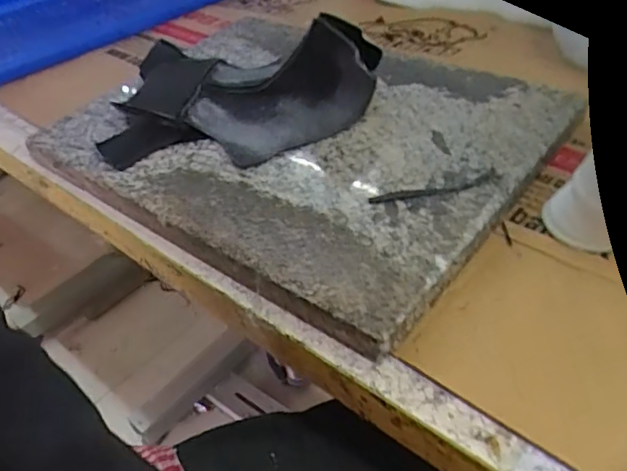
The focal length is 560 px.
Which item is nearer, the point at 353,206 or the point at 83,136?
the point at 353,206

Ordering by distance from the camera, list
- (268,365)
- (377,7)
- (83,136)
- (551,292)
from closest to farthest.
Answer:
(551,292) < (83,136) < (377,7) < (268,365)

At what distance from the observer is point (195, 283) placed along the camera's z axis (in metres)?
0.406

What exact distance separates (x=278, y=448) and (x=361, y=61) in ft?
0.984

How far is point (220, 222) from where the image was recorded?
0.391m

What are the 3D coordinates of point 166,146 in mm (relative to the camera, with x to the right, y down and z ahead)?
(-124, -75, 472)

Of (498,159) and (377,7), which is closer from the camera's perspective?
(498,159)

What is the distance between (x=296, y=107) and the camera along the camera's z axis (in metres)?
0.484

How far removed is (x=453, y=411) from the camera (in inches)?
11.81

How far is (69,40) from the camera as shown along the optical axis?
74.9 cm

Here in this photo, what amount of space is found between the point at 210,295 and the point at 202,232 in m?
0.048

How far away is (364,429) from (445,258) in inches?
6.05

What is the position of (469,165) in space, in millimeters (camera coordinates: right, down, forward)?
(114, -51, 409)

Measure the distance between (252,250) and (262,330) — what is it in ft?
0.173

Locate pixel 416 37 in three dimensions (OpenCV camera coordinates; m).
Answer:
(0.117, -0.224, 0.635)

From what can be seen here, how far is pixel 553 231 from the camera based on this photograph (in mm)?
379

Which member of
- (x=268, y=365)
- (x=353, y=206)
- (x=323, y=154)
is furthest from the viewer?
(x=268, y=365)

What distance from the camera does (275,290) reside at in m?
0.352

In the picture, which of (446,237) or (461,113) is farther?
(461,113)

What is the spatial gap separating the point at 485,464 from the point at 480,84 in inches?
13.08

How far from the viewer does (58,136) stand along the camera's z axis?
1.665ft

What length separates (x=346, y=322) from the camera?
1.052 ft

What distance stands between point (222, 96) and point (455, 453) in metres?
0.364
